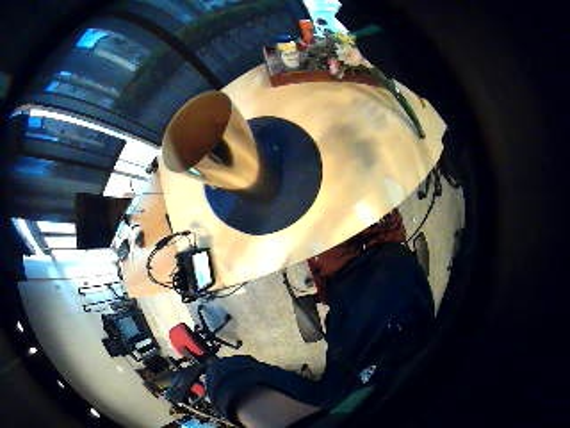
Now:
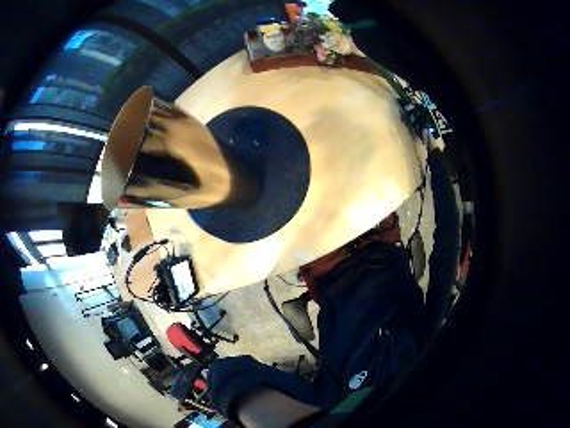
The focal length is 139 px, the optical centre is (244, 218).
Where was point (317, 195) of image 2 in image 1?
[328, 193]
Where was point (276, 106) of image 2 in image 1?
[292, 116]
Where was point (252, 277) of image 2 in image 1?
[266, 268]
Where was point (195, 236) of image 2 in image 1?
[215, 228]
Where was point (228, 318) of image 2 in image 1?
[233, 323]
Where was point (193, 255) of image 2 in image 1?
[212, 248]
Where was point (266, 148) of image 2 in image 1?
[283, 153]
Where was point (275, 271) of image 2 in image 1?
[288, 262]
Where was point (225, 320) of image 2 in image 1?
[230, 325]
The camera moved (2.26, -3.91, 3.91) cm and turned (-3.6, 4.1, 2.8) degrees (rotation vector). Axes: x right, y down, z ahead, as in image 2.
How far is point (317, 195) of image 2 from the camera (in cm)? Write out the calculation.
Same point in image 1: (328, 193)
Lens distortion: too large to triangulate
Depth by eye ≈ 26.2 cm
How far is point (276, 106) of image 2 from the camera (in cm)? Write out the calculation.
Same point in image 1: (292, 116)
Lens distortion: too large to triangulate
Depth by eye ≈ 26.7 cm
